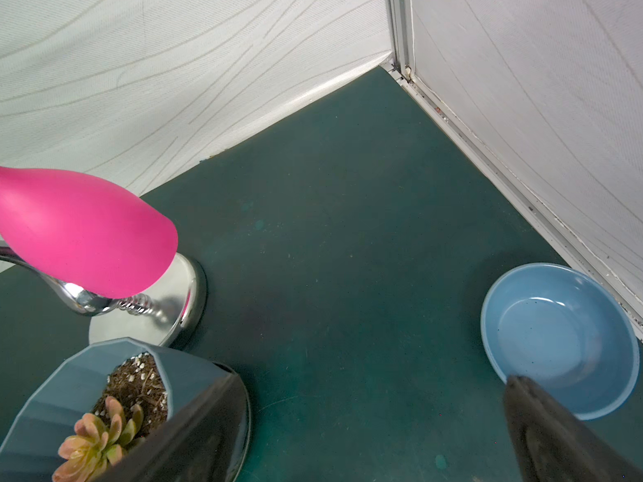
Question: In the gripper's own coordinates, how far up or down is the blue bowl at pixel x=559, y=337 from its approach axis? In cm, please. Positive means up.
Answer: -11.2

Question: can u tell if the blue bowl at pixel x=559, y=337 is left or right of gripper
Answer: right

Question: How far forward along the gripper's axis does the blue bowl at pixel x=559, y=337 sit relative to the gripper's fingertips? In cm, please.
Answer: 14.0

